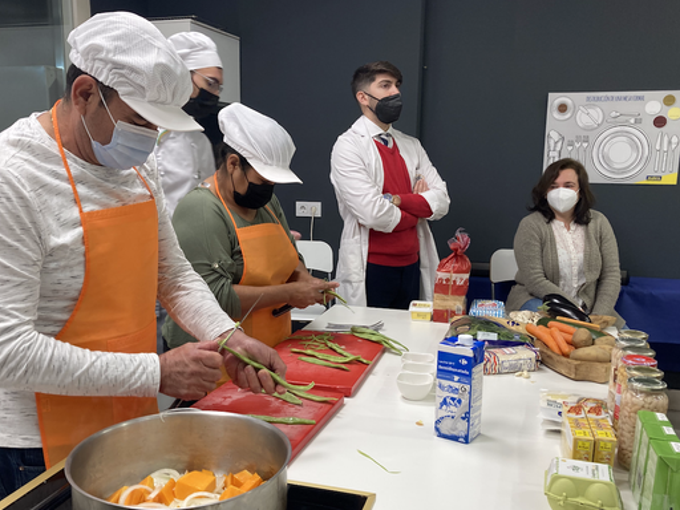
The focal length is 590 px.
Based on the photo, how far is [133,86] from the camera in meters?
1.13

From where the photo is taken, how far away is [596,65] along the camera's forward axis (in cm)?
419

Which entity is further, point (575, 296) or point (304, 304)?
point (575, 296)

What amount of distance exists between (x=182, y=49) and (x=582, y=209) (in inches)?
93.4

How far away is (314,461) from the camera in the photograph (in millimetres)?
1219

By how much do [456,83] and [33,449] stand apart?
3916 mm

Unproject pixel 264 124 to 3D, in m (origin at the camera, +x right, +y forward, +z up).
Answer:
(-0.24, 1.88, 0.42)

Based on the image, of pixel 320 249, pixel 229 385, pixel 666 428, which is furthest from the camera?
pixel 320 249

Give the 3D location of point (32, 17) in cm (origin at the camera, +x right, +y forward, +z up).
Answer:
(-194, 366, 150)

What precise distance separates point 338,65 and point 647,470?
387 centimetres

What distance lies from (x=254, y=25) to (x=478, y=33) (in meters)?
1.68

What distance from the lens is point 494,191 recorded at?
14.6 feet

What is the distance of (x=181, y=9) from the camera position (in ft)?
15.4

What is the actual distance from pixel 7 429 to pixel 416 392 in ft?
3.10

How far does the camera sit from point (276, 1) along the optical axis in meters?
4.46

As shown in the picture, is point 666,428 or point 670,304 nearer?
point 666,428

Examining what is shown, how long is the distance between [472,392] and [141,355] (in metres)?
0.70

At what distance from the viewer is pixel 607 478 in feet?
3.37

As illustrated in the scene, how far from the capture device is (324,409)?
1.42m

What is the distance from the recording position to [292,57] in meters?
4.49

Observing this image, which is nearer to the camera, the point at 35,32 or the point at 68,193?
the point at 68,193

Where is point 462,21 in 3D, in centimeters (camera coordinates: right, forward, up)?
(89, 435, 169)

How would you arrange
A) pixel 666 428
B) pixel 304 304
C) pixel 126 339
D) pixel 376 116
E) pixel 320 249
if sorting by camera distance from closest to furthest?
pixel 666 428
pixel 126 339
pixel 304 304
pixel 376 116
pixel 320 249
